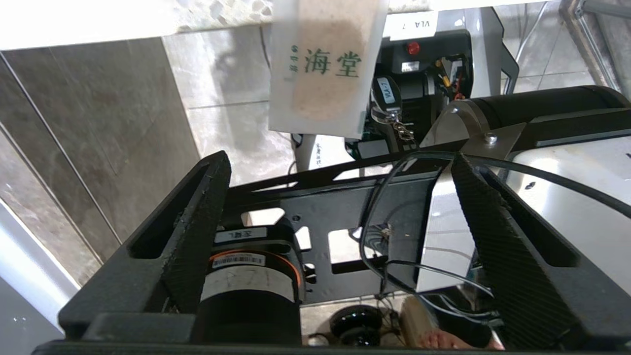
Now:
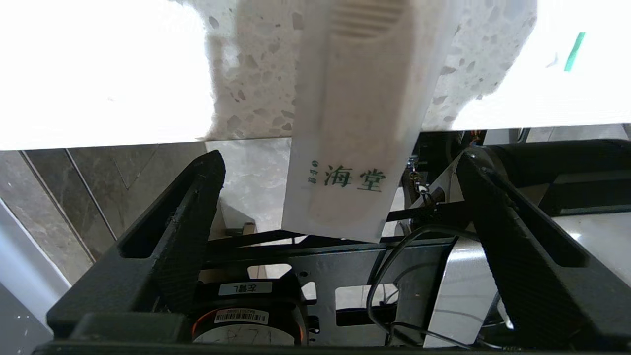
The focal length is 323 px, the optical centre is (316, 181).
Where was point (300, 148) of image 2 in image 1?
[280, 34]
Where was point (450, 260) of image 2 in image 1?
[435, 195]
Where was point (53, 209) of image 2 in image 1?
[43, 192]
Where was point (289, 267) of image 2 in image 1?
[281, 212]
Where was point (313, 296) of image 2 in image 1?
[307, 241]
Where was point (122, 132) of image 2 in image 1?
[109, 21]
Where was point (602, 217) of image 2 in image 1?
[575, 145]
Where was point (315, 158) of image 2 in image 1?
[294, 42]
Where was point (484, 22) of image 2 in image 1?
out of view
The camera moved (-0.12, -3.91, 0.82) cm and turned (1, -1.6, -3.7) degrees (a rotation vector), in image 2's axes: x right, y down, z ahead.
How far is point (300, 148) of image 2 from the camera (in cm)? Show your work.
Match in image 1: (280, 34)
Lens distortion: small
Without the rotation = (280, 34) rotated by (-1, 1.6, 3.7) degrees = (299, 39)
Parallax in y = 39 - 148 = -109 px
Pixels from centre = 39 - 181 = -142 px
Depth = (focal length * move down - pixels from centre * move ahead) / parallax = (323 * (-3.91) - (-142) * 0.82) / (-109) = (-1262.93 - (-116.44)) / (-109) = -1146.49 / (-109) = 10.5 cm
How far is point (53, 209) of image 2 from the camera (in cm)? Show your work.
Match in image 1: (43, 192)
Lens distortion: small
Without the rotation = (43, 192) rotated by (-1, 1.6, 3.7) degrees = (58, 180)
Parallax in y = 180 - 209 = -29 px
Pixels from centre = 180 - 181 = -1 px
Depth = (focal length * move down - pixels from centre * move ahead) / parallax = (323 * (-3.91) - (-1) * 0.82) / (-29) = (-1262.93 - (-0.82)) / (-29) = -1262.11 / (-29) = 43.5 cm
